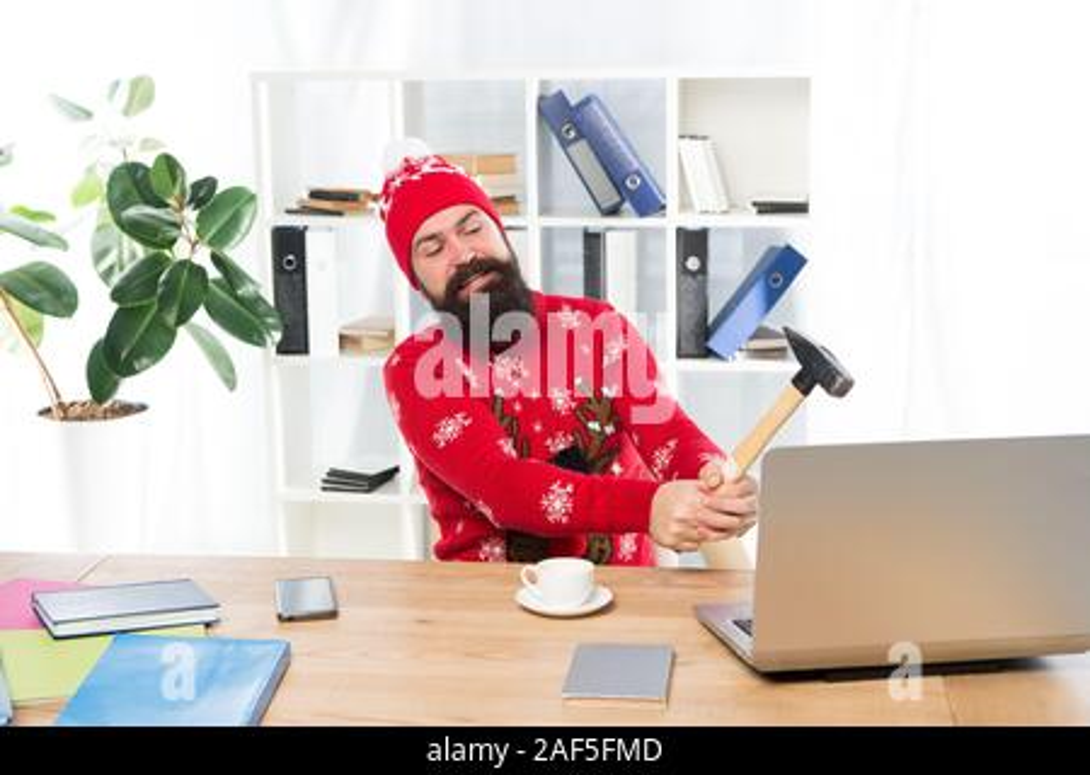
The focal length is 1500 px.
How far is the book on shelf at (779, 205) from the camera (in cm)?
347.1
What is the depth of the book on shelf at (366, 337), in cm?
369.9
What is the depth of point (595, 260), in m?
3.546
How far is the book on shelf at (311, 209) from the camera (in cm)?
364.2
